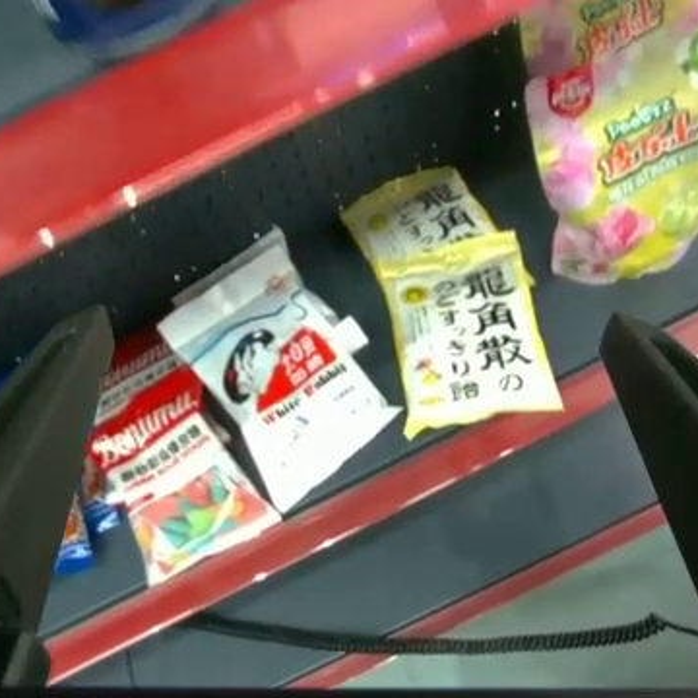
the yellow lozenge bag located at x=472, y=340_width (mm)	122
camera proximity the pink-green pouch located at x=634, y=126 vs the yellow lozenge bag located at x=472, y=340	pink-green pouch
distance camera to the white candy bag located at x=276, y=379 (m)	0.580
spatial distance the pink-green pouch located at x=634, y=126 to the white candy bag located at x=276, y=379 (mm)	352
